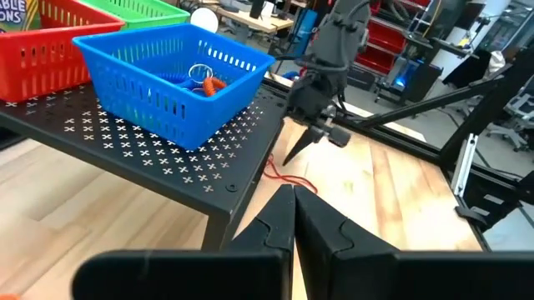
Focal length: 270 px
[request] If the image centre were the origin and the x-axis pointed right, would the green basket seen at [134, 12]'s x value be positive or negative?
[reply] negative
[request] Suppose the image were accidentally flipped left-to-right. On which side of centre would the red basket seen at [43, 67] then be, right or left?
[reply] right
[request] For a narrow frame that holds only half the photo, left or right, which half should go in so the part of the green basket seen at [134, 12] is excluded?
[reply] right
